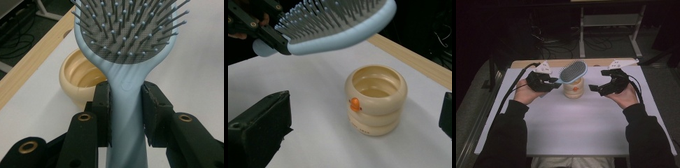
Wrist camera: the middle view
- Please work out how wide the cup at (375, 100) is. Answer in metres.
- About 0.09 metres.
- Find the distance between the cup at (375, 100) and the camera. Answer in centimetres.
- About 22 centimetres.
